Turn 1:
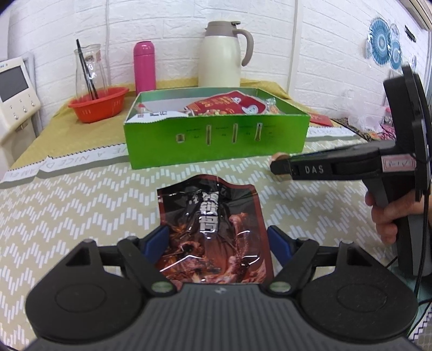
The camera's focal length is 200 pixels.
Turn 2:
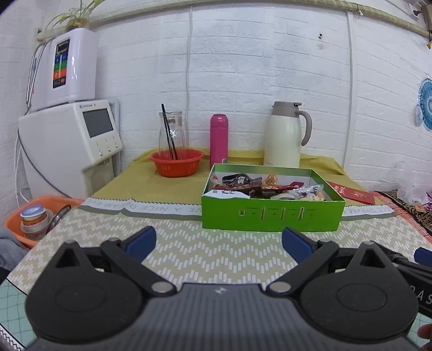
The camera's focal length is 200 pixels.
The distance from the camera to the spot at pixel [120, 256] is 2.9 inches.
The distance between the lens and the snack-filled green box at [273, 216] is 14.1 inches.
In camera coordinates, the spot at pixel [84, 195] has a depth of 23.5 inches.
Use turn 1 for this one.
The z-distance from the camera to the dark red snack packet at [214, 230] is 5.9 inches.
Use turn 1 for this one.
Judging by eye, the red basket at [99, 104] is 16.0 inches from the camera.
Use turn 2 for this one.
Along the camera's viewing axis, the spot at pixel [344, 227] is 14.8 inches out.
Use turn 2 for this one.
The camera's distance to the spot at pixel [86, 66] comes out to 20.4 inches.
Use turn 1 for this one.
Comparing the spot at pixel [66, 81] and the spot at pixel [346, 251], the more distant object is the spot at pixel [66, 81].
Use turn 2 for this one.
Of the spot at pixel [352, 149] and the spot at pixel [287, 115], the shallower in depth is the spot at pixel [287, 115].
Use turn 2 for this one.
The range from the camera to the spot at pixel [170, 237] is 13.7 inches.
